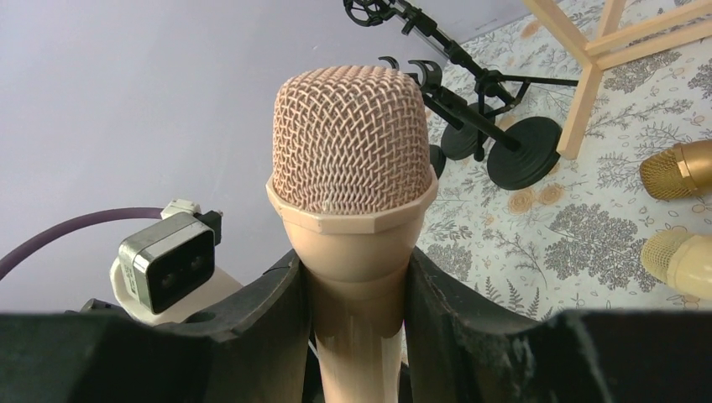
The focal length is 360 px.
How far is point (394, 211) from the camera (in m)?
0.093
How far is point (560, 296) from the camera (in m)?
0.377
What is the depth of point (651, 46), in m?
0.408
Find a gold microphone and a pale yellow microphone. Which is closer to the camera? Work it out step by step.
Gold microphone: pixel (676, 171), depth ≈ 29.9 cm
Pale yellow microphone: pixel (676, 252), depth ≈ 27.0 cm
Depths: 27.0 < 29.9
Answer: pale yellow microphone
